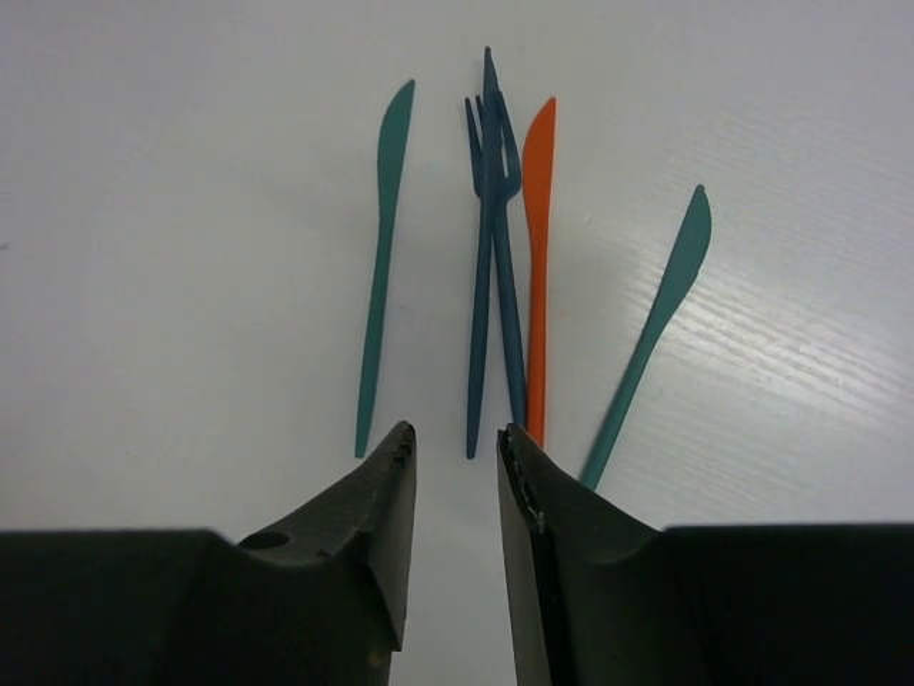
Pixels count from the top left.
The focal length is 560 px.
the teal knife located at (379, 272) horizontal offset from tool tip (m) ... 0.04 left
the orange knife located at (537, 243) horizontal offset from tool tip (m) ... 0.04 right
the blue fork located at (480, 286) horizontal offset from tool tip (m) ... 0.01 right
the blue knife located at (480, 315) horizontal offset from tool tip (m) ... 0.01 right
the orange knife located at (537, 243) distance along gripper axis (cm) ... 13
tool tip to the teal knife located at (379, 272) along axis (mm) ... 134
